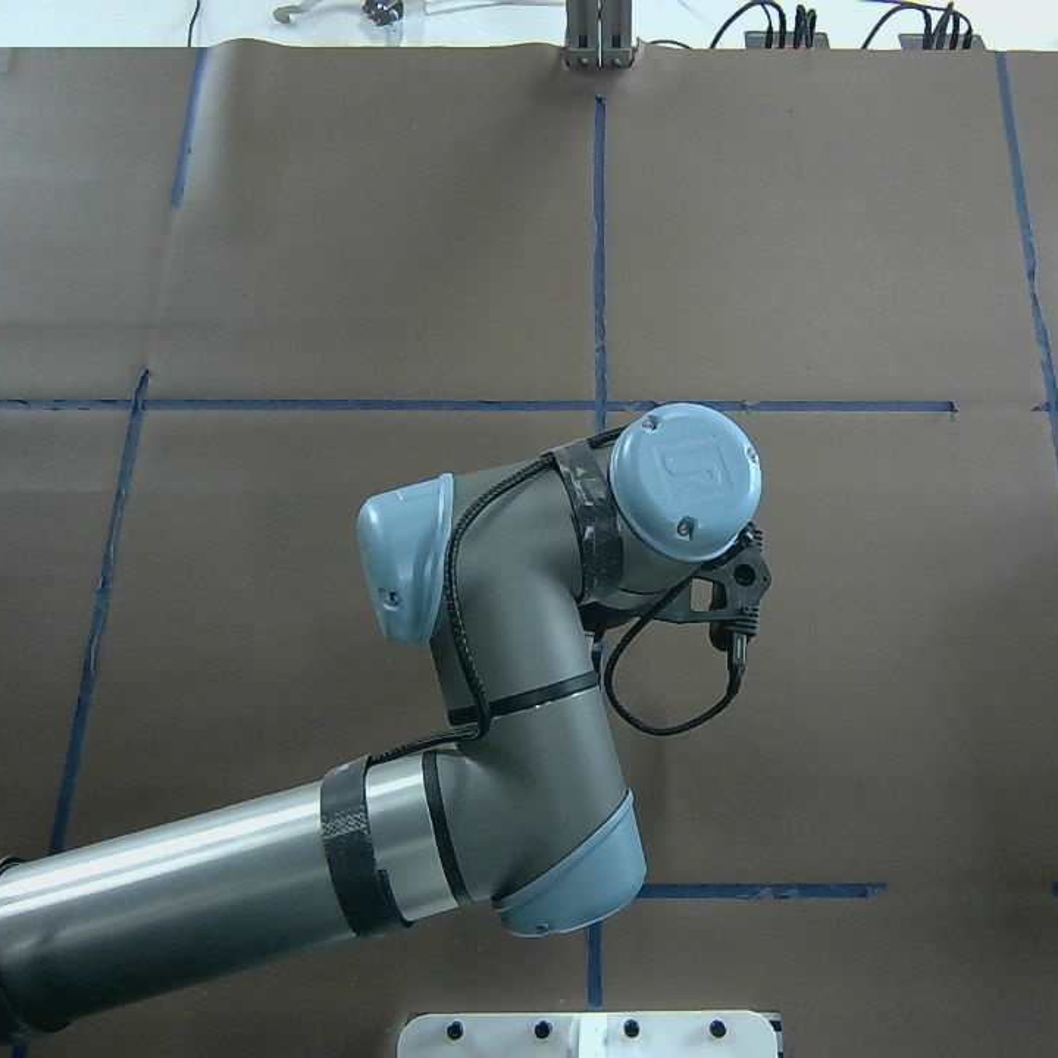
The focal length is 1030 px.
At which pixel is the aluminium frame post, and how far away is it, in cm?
(597, 33), 99.1 cm
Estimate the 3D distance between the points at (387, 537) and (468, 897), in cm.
17.1
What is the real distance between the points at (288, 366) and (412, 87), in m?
0.329
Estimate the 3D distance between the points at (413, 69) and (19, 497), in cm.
55.1
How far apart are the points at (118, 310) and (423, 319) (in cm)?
27.7
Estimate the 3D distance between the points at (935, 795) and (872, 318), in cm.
42.2
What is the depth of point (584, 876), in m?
0.468
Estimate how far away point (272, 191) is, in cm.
97.6
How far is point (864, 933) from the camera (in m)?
0.750
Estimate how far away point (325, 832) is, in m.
0.463
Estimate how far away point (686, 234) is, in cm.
97.0
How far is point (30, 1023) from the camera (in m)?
0.451
